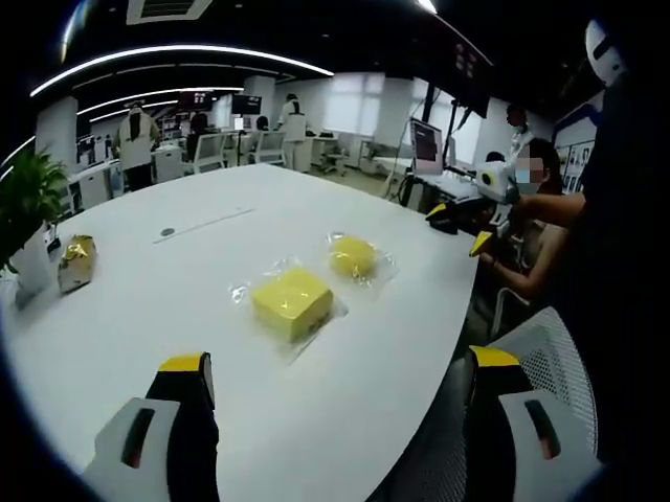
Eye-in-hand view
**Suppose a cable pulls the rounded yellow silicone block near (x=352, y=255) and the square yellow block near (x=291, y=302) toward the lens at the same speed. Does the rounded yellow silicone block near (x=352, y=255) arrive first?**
no

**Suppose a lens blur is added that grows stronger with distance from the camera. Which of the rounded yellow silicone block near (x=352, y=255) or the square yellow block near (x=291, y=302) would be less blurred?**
the square yellow block

